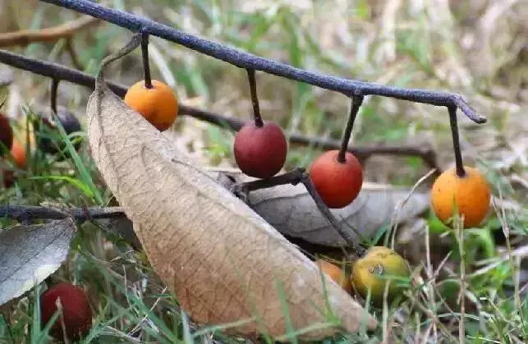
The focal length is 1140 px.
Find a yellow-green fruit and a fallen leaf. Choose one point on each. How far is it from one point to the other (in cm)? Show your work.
Yellow-green fruit: pixel (378, 273), depth ≈ 16.2 cm
Fallen leaf: pixel (209, 235), depth ≈ 15.4 cm
Gap in the image plane ≈ 2.4 cm
Depth gap = 16.2 - 15.4 = 0.8 cm
Distance = sqrt(gap in the image plane^2 + depth gap^2) = sqrt(2.4^2 + 0.8^2) = 2.5 cm
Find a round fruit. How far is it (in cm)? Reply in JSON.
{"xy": [461, 196], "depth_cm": 17.0}
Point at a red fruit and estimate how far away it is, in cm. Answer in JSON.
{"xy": [337, 178], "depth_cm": 17.2}
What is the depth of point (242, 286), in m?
0.15
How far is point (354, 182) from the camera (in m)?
0.17
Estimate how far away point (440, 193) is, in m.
0.17
